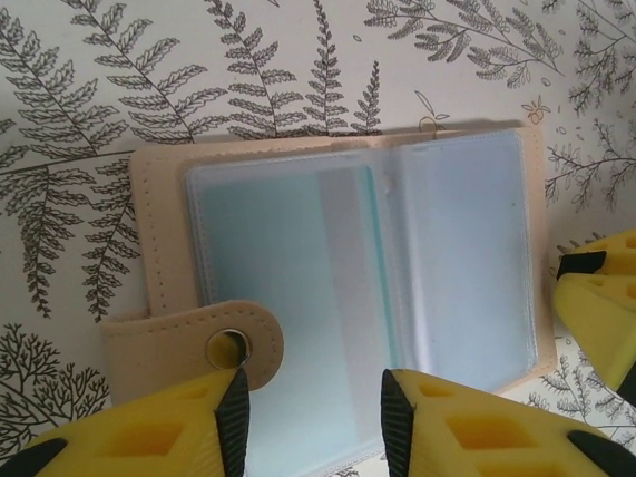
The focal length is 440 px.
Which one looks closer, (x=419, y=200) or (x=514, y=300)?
(x=419, y=200)

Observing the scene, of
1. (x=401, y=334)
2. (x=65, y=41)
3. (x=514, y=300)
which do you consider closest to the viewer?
(x=65, y=41)

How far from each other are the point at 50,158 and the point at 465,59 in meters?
0.15

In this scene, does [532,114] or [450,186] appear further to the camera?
[532,114]

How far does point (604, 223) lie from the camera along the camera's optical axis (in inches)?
8.57

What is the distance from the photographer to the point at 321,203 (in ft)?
0.43

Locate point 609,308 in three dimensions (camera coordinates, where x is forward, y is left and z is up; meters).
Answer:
(0.151, -0.101, -0.024)

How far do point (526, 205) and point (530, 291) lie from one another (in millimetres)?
36

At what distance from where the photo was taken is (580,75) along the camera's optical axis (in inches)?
8.12

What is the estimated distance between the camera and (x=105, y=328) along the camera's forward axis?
0.10 meters

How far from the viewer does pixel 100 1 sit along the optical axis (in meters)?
0.10

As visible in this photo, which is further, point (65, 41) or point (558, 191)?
point (558, 191)

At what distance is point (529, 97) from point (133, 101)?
162 mm

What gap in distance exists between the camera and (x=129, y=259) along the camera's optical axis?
111 mm

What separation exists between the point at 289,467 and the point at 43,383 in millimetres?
71

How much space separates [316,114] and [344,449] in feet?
0.35

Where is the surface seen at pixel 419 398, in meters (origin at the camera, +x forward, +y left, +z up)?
(0.076, -0.018, -0.028)

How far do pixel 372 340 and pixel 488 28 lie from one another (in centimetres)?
13.3

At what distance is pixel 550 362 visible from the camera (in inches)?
7.45

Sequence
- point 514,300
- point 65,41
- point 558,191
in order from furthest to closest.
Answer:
point 558,191 → point 514,300 → point 65,41

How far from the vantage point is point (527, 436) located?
0.211 ft

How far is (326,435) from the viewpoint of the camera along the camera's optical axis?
0.442ft

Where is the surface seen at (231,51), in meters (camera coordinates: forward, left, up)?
(0.122, 0.025, 0.053)
